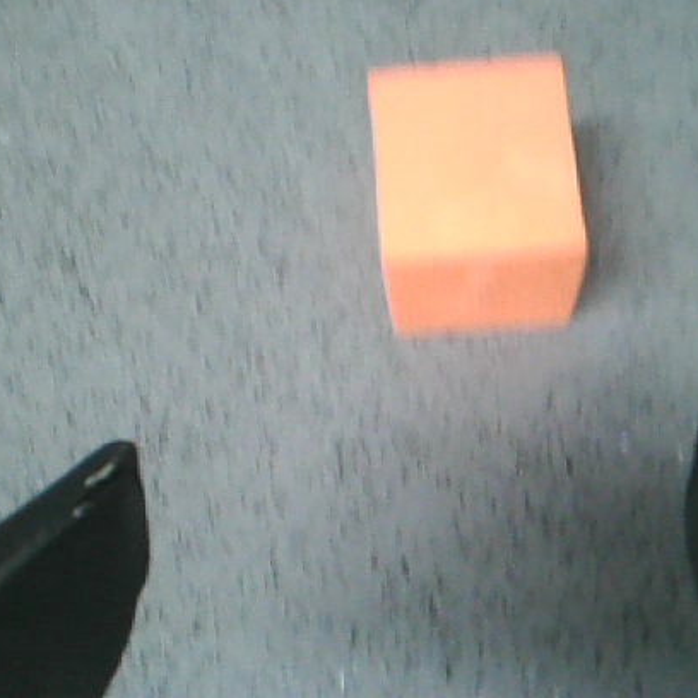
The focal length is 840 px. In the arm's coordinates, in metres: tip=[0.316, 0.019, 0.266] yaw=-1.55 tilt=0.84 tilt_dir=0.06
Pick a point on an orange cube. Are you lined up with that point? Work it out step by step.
Orange cube: at (481, 226)
Going straight down, the gripper lands at: (459, 610)
Gap right in the image ≈ 0.012 m
Gap up in the image ≈ 0.093 m
Image right, in the arm's axes = (cos(yaw), sin(yaw)) = (cos(-1.55), sin(-1.55)) = (0.021, -1.000)
Image up, in the arm's axes = (-sin(yaw), cos(yaw)) = (1.000, 0.021)
Move = gap right × image right + gap up × image up = 0.012 × (0.021, -1.000) + 0.093 × (1.000, 0.021) = (0.093, -0.010) m
Target = tip + move = (0.316, 0.019) + (0.093, -0.010) = (0.409, 0.009) m
Distance to move = √(0.093² + (-0.010)²) = 0.094 m
Lined up (within 0.02 m)? 0.094 ≥ 0.02, so no
